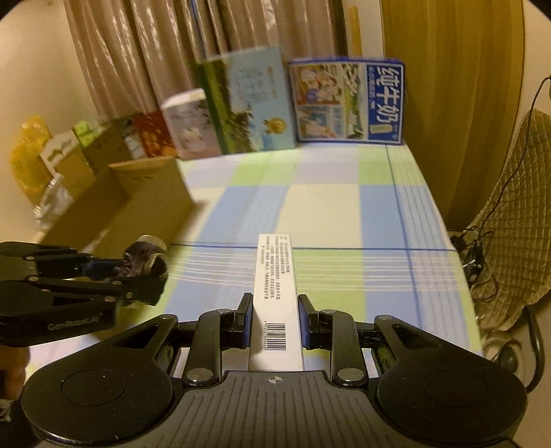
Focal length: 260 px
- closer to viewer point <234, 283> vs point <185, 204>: point <234, 283>
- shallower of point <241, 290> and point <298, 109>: point <241, 290>
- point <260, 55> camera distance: 18.6 inches
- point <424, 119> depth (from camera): 24.3 inches
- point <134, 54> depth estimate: 46.0 inches
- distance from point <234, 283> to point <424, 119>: 27.5 inches
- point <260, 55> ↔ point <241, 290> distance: 19.6 inches
